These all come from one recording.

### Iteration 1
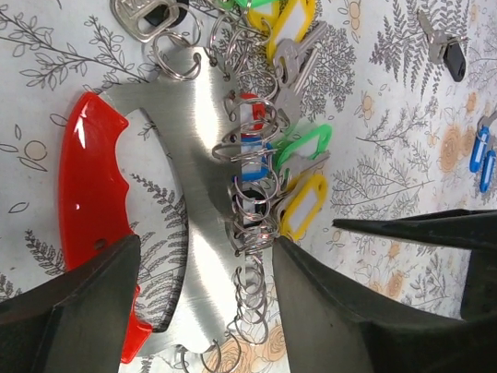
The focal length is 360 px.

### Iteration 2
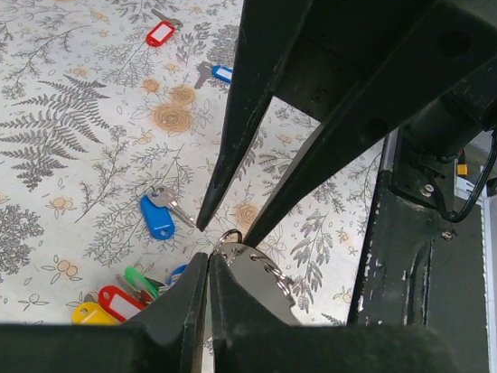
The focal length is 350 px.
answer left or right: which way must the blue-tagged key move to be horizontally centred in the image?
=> Right
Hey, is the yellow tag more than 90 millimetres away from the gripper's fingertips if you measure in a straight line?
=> Yes
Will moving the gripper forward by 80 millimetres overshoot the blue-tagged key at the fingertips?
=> No
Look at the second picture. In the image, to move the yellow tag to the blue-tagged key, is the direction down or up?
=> Up
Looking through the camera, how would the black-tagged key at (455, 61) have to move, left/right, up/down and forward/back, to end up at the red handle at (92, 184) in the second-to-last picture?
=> 254 millimetres left, 111 millimetres down, 165 millimetres back
